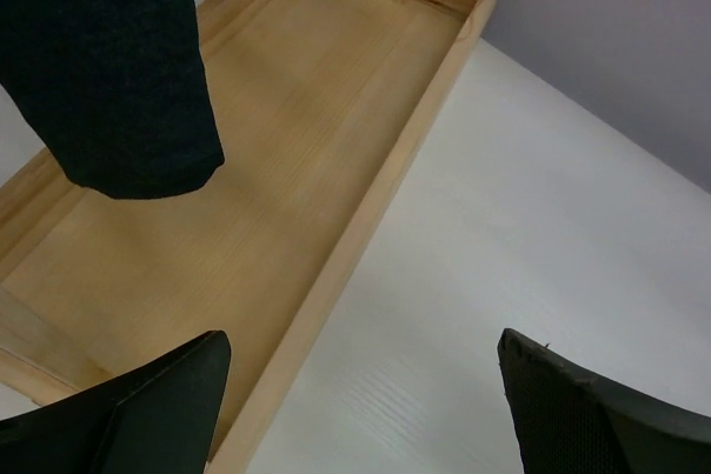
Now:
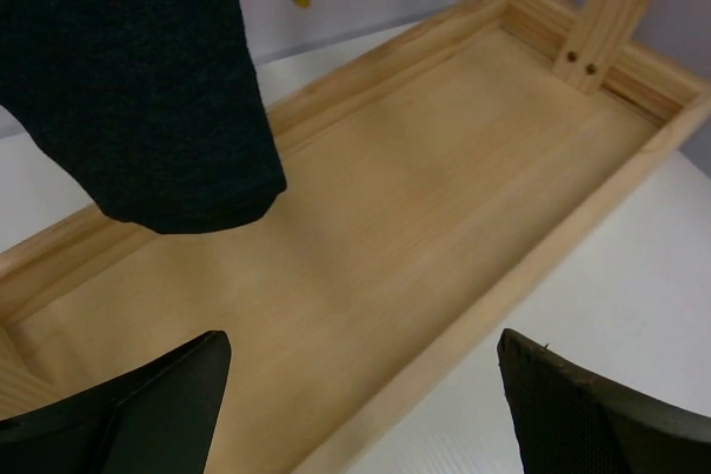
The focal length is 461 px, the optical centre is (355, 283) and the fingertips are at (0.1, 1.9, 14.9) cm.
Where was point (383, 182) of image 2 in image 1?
[264, 109]
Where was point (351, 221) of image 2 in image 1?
[249, 149]
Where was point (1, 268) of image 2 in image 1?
out of view
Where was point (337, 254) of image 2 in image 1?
[246, 181]
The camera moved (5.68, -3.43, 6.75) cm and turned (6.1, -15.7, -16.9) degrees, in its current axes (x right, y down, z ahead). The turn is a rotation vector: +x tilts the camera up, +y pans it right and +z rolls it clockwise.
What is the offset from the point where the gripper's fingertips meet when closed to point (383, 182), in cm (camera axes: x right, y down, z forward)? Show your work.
Match in image 1: (264, 109)
Lens distortion: small
Corrected for the turn = (264, 109) rotated by (-6.1, 15.7, 16.9) degrees = (436, 163)
Disparity in x = 436 − 383 = 53 px
Pixels from centre = 436 − 355 = 81 px
Depth = (focal length × move right − pixels from centre × move ahead) / disparity = (461 × 5.68 − 81 × 6.75) / 53 = (2618.48 − 546.75) / 53 = 2071.73 / 53 = 39.1 cm
Right of the camera = (x − centre x) × depth / focal length = (383 − 355) × 39.1 / 461 = 2.4 cm
Down from the camera = (y − centre y) × depth / focal length = (182 − 283) × 39.1 / 461 = -8.6 cm
Offset = (right, down, depth) − fingertips = (2.4, -8.6, 39.1) − (0.1, 1.9, 14.9) = (2.3, -10.5, 24.2) cm
If I closed now, would that point be between the fingertips? no
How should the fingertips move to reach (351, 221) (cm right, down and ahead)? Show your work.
Match in image 1: (249, 149)
Lens distortion: small
Corrected for the turn = (249, 149) rotated by (-6.1, 15.7, 16.9) degrees = (411, 196)
Disparity in x = 411 − 351 = 60 px
Pixels from centre = 411 − 355 = 56 px
Depth = (focal length × move right − pixels from centre × move ahead) / disparity = (461 × 5.68 − 56 × 6.75) / 60 = (2618.48 − 378) / 60 = 2240.48 / 60 = 37.3 cm
Right of the camera = (x − centre x) × depth / focal length = (351 − 355) × 37.3 / 461 = -0.3 cm
Down from the camera = (y − centre y) × depth / focal length = (221 − 283) × 37.3 / 461 = -5.0 cm
Offset = (right, down, depth) − fingertips = (-0.3, -5.0, 37.3) − (0.1, 1.9, 14.9) = (-0.4, -6.9, 22.4) cm
If I closed now, would that point be between the fingertips? no
